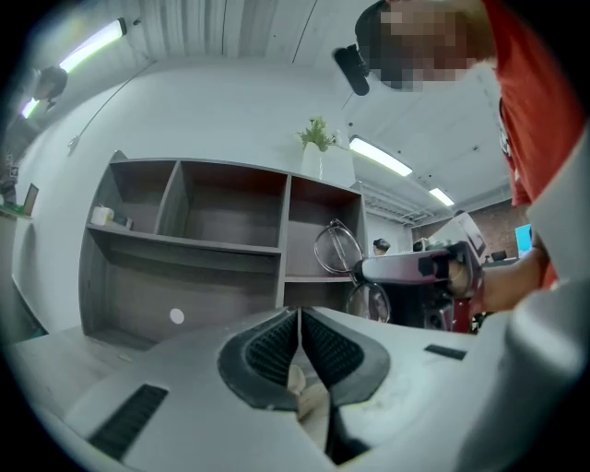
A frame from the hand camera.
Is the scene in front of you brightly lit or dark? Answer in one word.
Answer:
Bright
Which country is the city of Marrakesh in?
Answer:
Morocco
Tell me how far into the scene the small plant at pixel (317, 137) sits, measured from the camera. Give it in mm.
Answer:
It's roughly 458 mm from the lens.
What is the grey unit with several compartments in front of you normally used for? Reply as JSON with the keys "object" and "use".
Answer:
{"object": "shelf unit", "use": "storing and displaying items"}
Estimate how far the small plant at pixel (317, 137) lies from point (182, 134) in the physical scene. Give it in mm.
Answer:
Somewhere around 589 mm.
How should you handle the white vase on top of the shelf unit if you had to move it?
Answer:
Grip it gently around its body and keep it upright so that it doesn't tip or break.
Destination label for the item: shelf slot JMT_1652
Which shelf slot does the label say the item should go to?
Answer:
The label says the item should go to shelf slot JMT_1652.
